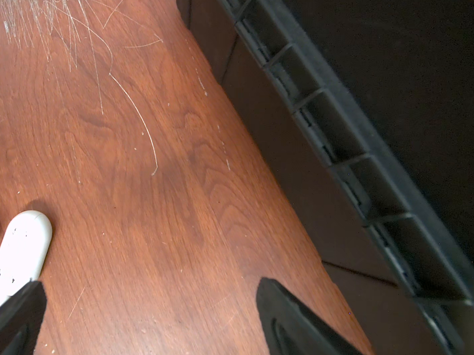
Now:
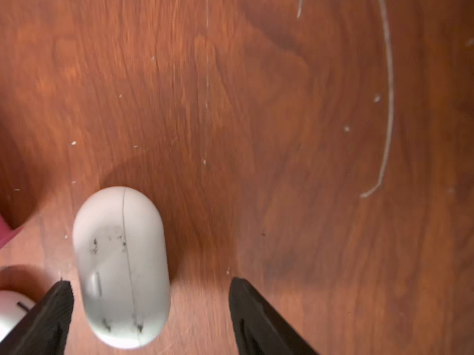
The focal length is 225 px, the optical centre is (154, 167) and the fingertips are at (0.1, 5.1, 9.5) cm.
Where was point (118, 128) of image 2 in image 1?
[38, 179]
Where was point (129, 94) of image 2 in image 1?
[41, 163]
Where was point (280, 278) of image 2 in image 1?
[129, 228]
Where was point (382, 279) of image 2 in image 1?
[177, 211]
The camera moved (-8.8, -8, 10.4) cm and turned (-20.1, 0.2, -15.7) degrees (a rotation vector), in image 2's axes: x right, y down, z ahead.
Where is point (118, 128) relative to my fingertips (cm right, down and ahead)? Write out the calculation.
Same point in image 1: (38, 179)
Lens distortion: small
Corrected for the turn = (38, 179) rotated by (20.1, -0.2, 15.7) degrees = (41, 64)
Shift in x = 41 - 118 = -77 px
Pixels from centre = 41 - 154 = -113 px
Depth = (focal length * move right - pixels from centre * move ahead) / shift = (225 * (-8.8) - (-113) * 10.4) / (-77) = (-1980 - (-1175.2)) / (-77) = -804.8 / (-77) = 10.5 cm
Right of the camera = (x - centre x) * depth / focal length = (118 - 154) * 10.5 / 225 = -1.7 cm
Down from the camera = (y - centre y) * depth / focal length = (128 - 167) * 10.5 / 225 = -1.8 cm
From the fingertips = (right, down, depth) - fingertips = (-1.7, -1.8, 10.5) - (0.1, 5.1, 9.5) = (-1.8, -6.9, 1.0) cm
Would closing now pinch that exact spot? no
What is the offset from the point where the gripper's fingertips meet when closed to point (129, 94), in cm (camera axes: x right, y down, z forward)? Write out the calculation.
Same point in image 1: (41, 163)
Lens distortion: small
Corrected for the turn = (41, 163) rotated by (20.1, -0.2, 15.7) degrees = (46, 46)
Shift in x = 46 - 129 = -83 px
Pixels from centre = 46 - 154 = -108 px
Depth = (focal length * move right - pixels from centre * move ahead) / shift = (225 * (-8.8) - (-108) * 10.4) / (-83) = (-1980 - (-1123.2)) / (-83) = -856.8 / (-83) = 10.3 cm
Right of the camera ≈ -1.2 cm
Down from the camera ≈ -3.1 cm
From the fingertips = (right, down, depth) - fingertips = (-1.2, -3.1, 10.3) - (0.1, 5.1, 9.5) = (-1.3, -8.2, 0.8) cm
Would closing now pinch that exact spot? no
